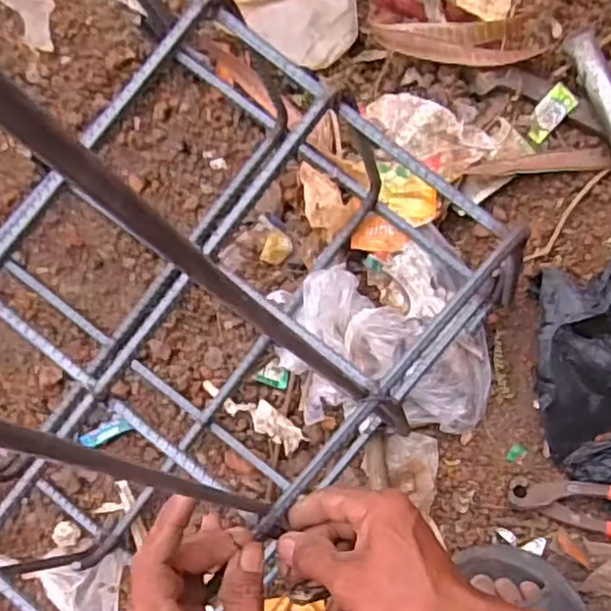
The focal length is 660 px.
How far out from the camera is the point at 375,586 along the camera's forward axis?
33.2cm

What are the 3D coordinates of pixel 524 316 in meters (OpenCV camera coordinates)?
(0.198, 0.011, 0.577)

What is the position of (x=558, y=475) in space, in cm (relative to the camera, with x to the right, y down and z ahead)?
(21.9, 14.6, 52.5)

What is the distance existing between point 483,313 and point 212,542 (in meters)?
0.302

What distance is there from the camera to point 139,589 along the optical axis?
0.333m

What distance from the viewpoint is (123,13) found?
0.715 m

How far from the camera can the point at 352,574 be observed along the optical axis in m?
0.340

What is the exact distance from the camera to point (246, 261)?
63.3 cm

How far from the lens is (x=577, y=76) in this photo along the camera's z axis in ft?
2.013

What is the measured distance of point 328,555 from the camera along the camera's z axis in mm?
361

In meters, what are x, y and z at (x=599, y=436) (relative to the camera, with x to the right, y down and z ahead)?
(0.254, 0.112, 0.523)

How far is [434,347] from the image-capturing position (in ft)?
1.816

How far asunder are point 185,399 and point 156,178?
20.0 centimetres

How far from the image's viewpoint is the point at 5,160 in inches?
27.40
